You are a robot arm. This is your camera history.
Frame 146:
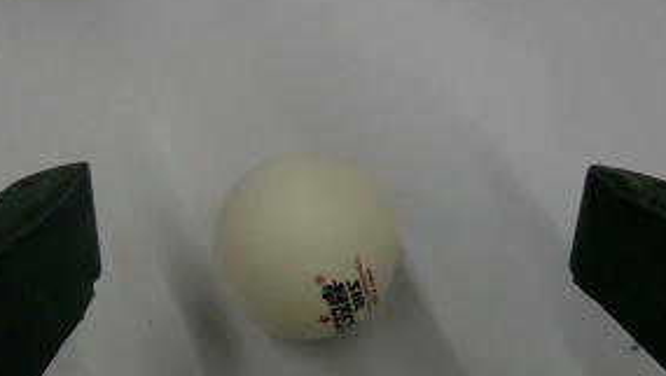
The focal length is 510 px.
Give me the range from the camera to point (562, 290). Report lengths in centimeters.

13.8 cm or so.

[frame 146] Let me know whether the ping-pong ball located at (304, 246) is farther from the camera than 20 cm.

Nope.

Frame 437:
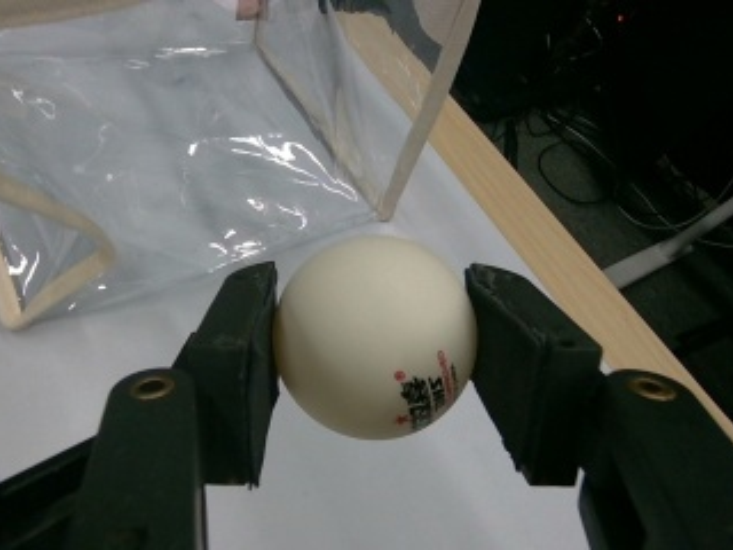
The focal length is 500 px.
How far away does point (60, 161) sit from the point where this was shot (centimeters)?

Point (60, 161) sits about 29.7 cm away.

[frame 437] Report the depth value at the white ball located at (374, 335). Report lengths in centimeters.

That's 7.0 cm.

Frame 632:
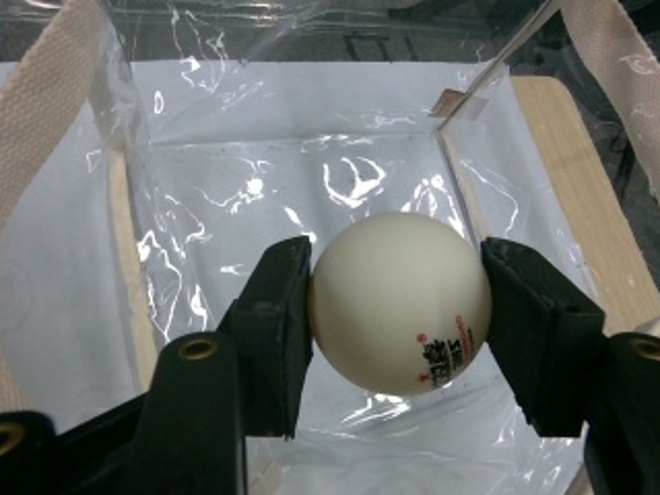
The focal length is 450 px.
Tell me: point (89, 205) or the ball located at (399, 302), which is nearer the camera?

That would be the ball located at (399, 302).

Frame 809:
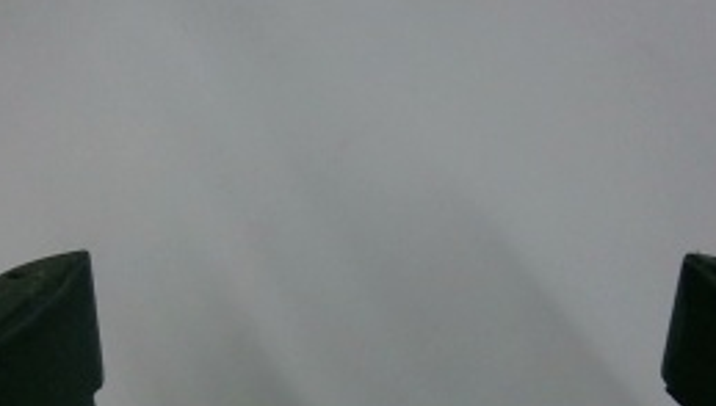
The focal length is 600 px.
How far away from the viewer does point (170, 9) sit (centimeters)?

Somewhere near 23.4 cm.

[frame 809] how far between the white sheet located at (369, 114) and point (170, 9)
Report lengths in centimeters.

Best guess: 8.8 cm.

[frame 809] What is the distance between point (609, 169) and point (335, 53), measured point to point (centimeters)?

Roughly 11.2 cm.

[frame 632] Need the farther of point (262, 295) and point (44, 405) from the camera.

Point (44, 405).

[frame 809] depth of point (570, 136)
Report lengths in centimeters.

I'd estimate 23.4 cm.

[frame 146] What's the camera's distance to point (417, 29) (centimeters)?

16.8 cm or so.

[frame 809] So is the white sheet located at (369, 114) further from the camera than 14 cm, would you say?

Yep.

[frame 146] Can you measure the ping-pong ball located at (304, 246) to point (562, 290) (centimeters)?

About 7.9 cm apart.

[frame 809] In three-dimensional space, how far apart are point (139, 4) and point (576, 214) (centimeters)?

Around 18.2 cm.

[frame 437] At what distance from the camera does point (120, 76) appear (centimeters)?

Around 35.2 cm.

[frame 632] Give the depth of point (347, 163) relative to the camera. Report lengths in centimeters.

The camera is 33.2 cm from point (347, 163).

